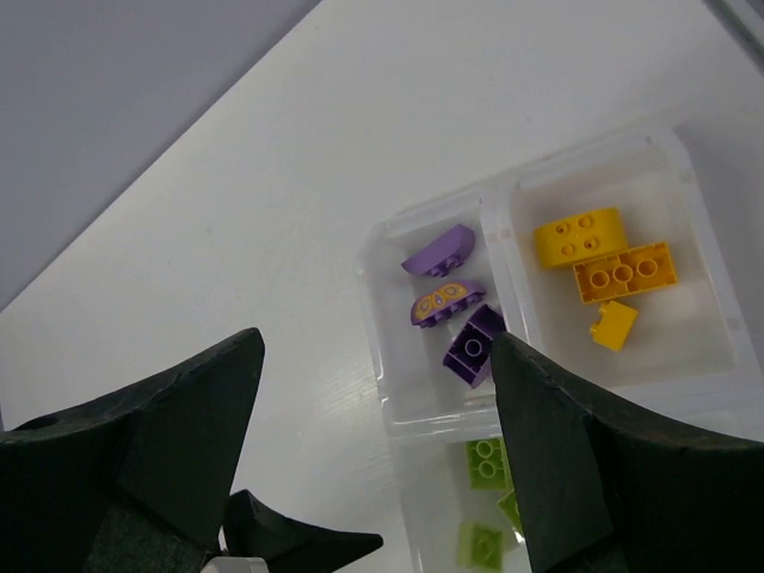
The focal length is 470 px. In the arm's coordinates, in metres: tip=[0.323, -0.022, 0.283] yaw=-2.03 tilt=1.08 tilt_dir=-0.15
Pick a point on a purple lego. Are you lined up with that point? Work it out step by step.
Purple lego: pixel (447, 253)
Where the gripper would land, going straight down: (550, 341)
Gap right in the image: about -0.073 m
Gap up in the image: about 0.072 m
Image right, in the arm's axes = (cos(yaw), sin(yaw)) = (cos(-2.03), sin(-2.03)) = (-0.443, -0.896)
Image up, in the arm's axes = (-sin(yaw), cos(yaw)) = (0.896, -0.443)
Move = gap right * image right + gap up * image up = -0.073 * (-0.443, -0.896) + 0.072 * (0.896, -0.443) = (0.097, 0.034) m
Goal = tip + move = (0.323, -0.022) + (0.097, 0.034) = (0.420, 0.012) m
Distance to move = sqrt(0.097^2 + 0.034^2) = 0.103 m
Lined up (within 0.02 m)? 0.103 >= 0.02, so no
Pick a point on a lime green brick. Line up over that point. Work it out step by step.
Lime green brick: pixel (481, 543)
Where the gripper would land, going straight down: (550, 341)
Gap right in the image: about -0.055 m
Gap up in the image: about -0.160 m
Image right, in the arm's axes = (cos(yaw), sin(yaw)) = (cos(-2.03), sin(-2.03)) = (-0.443, -0.896)
Image up, in the arm's axes = (-sin(yaw), cos(yaw)) = (0.896, -0.443)
Move = gap right * image right + gap up * image up = -0.055 * (-0.443, -0.896) + (-0.160) * (0.896, -0.443) = (-0.119, 0.120) m
Goal = tip + move = (0.323, -0.022) + (-0.119, 0.120) = (0.204, 0.098) m
Distance to move = sqrt((-0.119)^2 + 0.120^2) = 0.169 m
Lined up before moving (within 0.02 m)? 0.169 >= 0.02, so no
